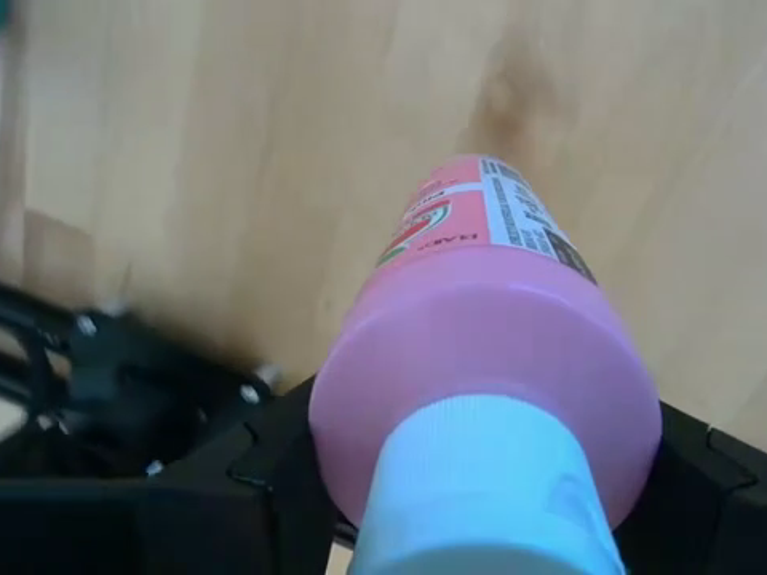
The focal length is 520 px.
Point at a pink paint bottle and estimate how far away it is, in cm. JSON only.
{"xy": [484, 416], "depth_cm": 6.1}
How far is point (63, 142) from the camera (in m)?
0.292
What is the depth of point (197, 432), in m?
0.306
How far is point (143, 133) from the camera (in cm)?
28.0
